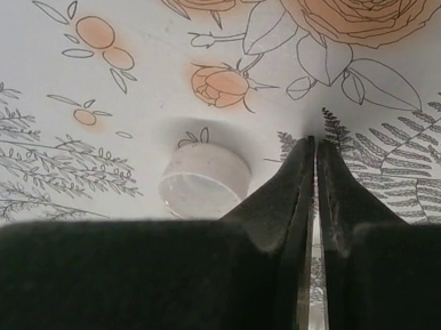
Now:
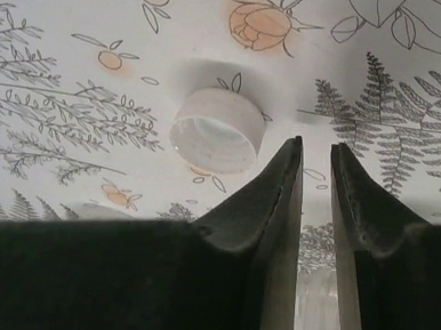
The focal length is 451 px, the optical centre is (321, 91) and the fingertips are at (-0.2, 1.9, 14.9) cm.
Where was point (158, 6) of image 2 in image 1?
[124, 70]
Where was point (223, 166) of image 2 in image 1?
[199, 211]
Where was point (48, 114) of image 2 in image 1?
[31, 165]
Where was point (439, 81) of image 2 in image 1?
[392, 132]
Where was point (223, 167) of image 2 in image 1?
[199, 212]
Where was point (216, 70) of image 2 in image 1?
[184, 124]
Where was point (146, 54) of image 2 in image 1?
[118, 111]
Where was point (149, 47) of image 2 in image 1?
[120, 105]
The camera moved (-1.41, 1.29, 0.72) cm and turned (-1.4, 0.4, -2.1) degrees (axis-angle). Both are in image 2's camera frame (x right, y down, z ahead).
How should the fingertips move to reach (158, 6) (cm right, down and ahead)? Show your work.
Same point in image 1: (124, 70)
Lens distortion: small
With the camera's turn undone = (124, 70) rotated by (1.4, -0.4, 2.1) degrees = (121, 52)
Shift in y = 52 − 6 = 46 px
Pixels from centre = 52 − 91 = -39 px
Depth = (focal length × move down − pixels from centre × move ahead) / shift = (451 × 1.29 − (-39) × 0.72) / 46 = (581.79 − (-28.08)) / 46 = 609.87 / 46 = 13.3 cm
Right of the camera = (x − centre x) × depth / focal length = (158 − 321) × 13.3 / 451 = -4.8 cm
Down from the camera = (y − centre y) × depth / focal length = (6 − 91) × 13.3 / 451 = -2.5 cm
From the fingertips = (right, down, depth) − fingertips = (-4.8, -2.5, 13.3) − (-0.2, 1.9, 14.9) = (-4.6, -4.4, -1.6) cm
Between the fingers? no
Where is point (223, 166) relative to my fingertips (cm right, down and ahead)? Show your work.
Same point in image 1: (199, 211)
Lens distortion: small
With the camera's turn undone = (199, 211) rotated by (1.4, -0.4, 2.1) degrees = (192, 195)
Shift in x = 192 − 223 = -31 px
Pixels from centre = 192 − 321 = -129 px
Depth = (focal length × move right − pixels from centre × move ahead) / shift = (451 × (-1.41) − (-129) × 0.72) / (-31) = (-635.91 − (-92.88)) / (-31) = -543.03 / (-31) = 17.5 cm
Right of the camera = (x − centre x) × depth / focal length = (223 − 321) × 17.5 / 451 = -3.8 cm
Down from the camera = (y − centre y) × depth / focal length = (166 − 91) × 17.5 / 451 = 2.9 cm
From the fingertips = (right, down, depth) − fingertips = (-3.8, 2.9, 17.5) − (-0.2, 1.9, 14.9) = (-3.6, 1.0, 2.6) cm
Between the fingers? no
